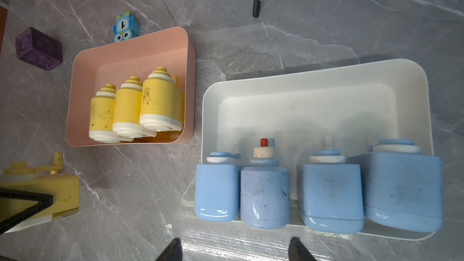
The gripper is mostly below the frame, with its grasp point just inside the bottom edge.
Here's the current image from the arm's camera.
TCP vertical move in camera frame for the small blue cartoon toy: up
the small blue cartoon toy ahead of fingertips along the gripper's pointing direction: 0.357 meters
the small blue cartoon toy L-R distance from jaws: 0.230 meters to the left
